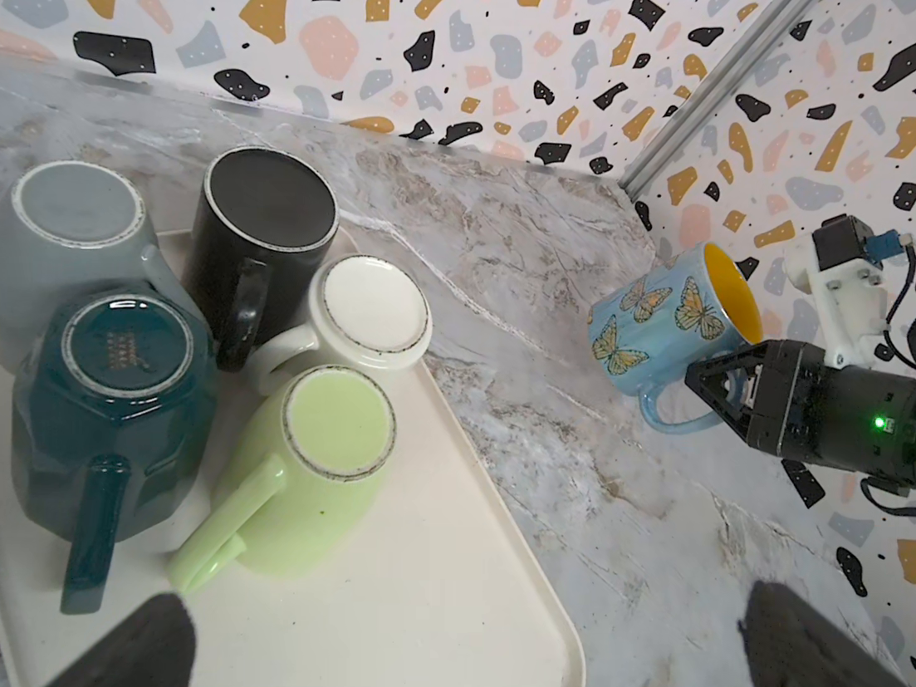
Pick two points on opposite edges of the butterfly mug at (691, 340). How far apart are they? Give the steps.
Real size ≈ 12.4 cm
Opposite edges: (615, 385), (755, 304)
Apparent size = √((755 - 615)² + (385 - 304)²) = 162 px
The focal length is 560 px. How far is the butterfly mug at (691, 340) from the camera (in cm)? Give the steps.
Distance from the camera = focal length · real size / apparent size = 560 · 12.4 / 162 = 42.9 cm
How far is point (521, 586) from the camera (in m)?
0.381
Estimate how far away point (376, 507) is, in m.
0.360
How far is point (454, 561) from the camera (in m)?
0.366
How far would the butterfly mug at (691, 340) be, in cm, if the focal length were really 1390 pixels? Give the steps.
Distance from the camera = focal length · real size / apparent size = 1390 · 12.4 / 162 = 106.4 cm
